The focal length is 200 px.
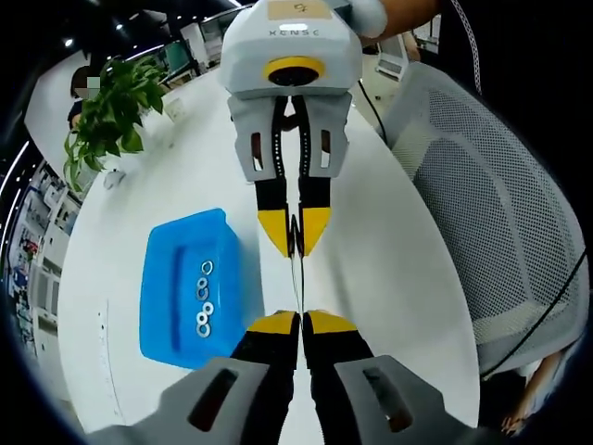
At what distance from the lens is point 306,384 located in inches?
5.67

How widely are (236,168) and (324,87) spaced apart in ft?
0.842

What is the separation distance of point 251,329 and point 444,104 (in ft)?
1.152

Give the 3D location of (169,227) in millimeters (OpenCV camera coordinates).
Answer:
(-168, 6, 208)

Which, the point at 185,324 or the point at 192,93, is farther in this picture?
the point at 192,93

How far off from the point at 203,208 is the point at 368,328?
0.921 ft

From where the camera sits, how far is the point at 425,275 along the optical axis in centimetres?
18.1

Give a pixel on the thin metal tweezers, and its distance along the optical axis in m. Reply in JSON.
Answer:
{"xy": [296, 278], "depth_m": 0.206}

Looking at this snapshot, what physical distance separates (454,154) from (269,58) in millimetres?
285

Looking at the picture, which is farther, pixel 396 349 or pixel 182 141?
pixel 182 141

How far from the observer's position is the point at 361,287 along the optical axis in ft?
0.622

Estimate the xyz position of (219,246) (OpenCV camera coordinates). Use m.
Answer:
(-0.081, 0.023, 0.182)

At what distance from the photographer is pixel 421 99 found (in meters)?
0.226

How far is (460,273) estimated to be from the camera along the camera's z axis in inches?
8.07

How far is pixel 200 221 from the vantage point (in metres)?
0.207

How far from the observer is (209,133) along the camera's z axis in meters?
0.411

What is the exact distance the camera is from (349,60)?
60mm

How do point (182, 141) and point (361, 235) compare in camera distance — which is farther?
point (182, 141)
